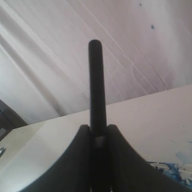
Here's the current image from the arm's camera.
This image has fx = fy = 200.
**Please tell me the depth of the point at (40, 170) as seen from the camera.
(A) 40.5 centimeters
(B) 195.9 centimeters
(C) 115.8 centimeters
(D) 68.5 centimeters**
D

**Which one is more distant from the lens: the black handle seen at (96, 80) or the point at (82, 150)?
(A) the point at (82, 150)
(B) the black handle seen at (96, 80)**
B

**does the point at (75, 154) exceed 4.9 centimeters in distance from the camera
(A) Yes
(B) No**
A

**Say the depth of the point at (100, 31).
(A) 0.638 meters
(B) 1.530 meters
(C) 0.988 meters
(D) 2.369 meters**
A

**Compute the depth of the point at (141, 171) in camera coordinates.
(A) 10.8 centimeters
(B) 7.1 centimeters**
B

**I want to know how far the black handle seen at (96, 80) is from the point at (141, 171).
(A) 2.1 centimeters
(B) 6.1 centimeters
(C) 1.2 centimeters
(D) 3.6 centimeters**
B

